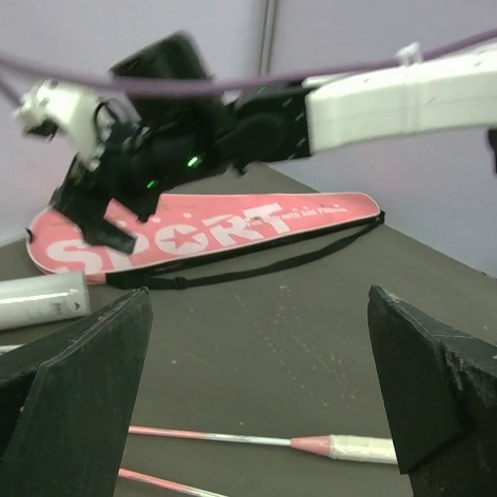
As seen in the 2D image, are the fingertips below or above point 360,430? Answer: The fingertips appear above point 360,430 in the 2D image.
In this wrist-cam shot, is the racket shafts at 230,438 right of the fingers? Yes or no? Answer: no
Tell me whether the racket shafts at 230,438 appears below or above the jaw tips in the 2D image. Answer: The racket shafts at 230,438 appears below the jaw tips in the 2D image.
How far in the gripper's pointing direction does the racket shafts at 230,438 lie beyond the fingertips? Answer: Looks like 5.2 centimeters.
